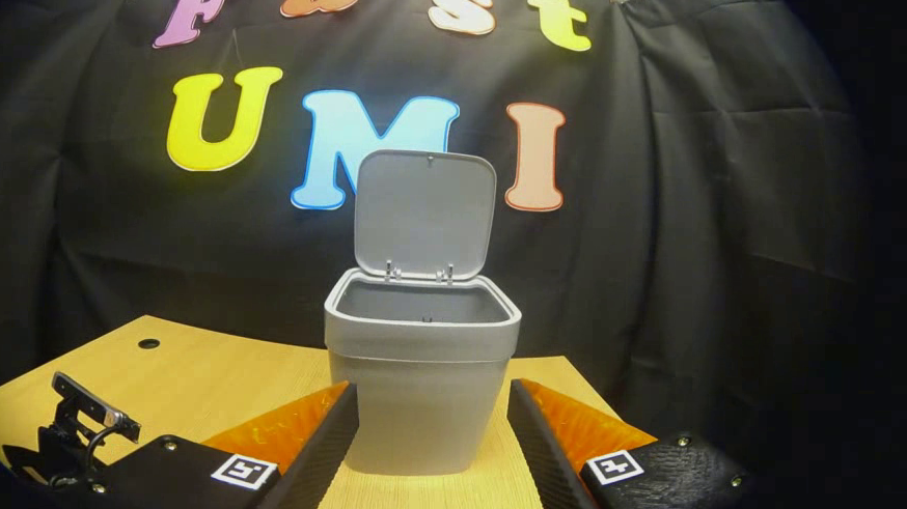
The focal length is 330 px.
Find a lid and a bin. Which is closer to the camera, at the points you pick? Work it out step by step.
Lid: pixel (422, 188), depth ≈ 45.5 cm
Bin: pixel (436, 341), depth ≈ 28.5 cm
Compare the depths: 28.5 < 45.5
Answer: bin
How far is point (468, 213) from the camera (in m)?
0.476
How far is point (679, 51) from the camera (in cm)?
60.8
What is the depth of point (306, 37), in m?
0.601
